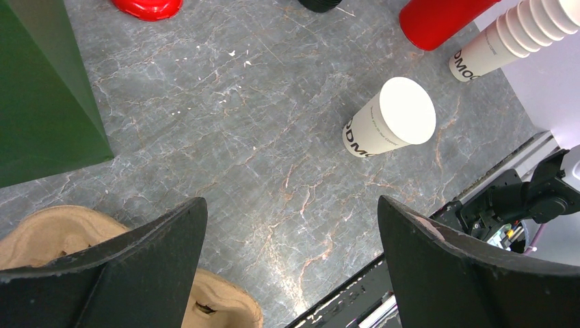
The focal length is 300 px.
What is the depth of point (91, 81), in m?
0.34
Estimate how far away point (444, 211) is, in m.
0.50
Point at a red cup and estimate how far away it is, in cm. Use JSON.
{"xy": [431, 18], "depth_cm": 52.7}
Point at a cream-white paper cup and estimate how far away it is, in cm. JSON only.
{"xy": [391, 124], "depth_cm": 34.8}
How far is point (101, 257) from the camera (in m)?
0.08
